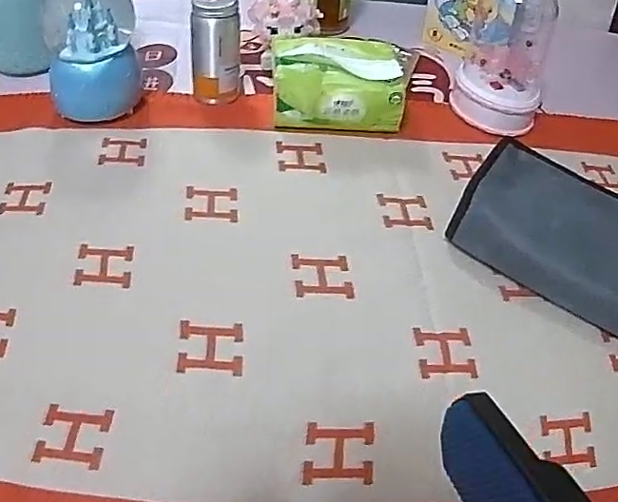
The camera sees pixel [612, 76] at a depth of 80.2 cm.
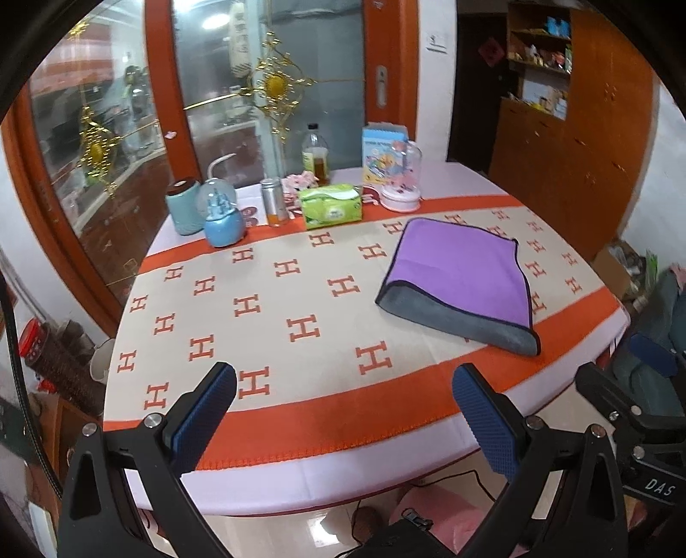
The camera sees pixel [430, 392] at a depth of 33.1 cm.
